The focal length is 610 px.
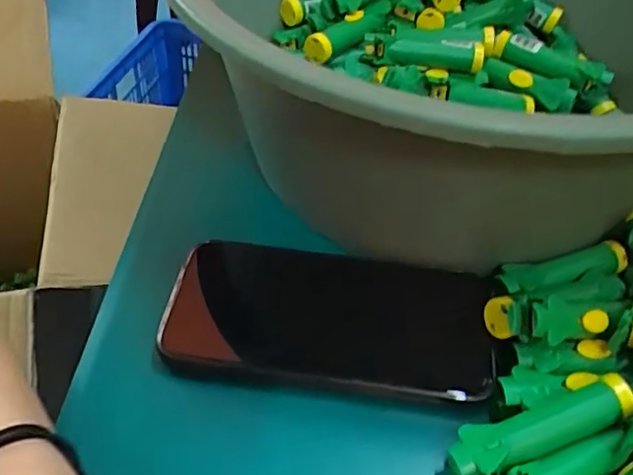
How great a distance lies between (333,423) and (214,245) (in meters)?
0.120

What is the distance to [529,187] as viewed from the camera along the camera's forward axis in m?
0.278

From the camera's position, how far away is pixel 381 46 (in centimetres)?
41.6

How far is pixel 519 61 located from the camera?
42.9cm

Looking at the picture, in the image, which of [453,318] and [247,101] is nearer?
[247,101]

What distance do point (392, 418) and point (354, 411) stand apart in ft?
0.058

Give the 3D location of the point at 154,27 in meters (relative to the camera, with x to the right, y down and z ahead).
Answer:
(-0.352, -0.457, 1.330)

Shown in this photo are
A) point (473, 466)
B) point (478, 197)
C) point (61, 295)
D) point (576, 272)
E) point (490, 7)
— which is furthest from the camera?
point (61, 295)

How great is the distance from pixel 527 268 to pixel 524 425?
0.310 ft

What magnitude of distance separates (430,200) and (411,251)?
0.049m

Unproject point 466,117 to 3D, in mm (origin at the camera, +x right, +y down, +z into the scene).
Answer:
(55, -43, 222)

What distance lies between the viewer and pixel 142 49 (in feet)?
4.389

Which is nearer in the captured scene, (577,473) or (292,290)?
(577,473)

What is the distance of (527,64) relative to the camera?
429mm

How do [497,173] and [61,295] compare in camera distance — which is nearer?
[497,173]

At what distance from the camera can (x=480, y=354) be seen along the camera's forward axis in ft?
1.176

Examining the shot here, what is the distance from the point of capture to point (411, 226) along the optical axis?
0.308m

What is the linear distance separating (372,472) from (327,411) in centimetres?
3.3

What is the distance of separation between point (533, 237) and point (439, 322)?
7.8cm

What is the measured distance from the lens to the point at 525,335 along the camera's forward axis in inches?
11.19

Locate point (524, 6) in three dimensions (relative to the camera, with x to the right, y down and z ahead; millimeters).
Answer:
(150, -167, 443)

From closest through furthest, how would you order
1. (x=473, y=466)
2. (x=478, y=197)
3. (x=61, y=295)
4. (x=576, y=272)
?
(x=473, y=466)
(x=478, y=197)
(x=576, y=272)
(x=61, y=295)

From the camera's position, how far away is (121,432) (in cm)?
27.3
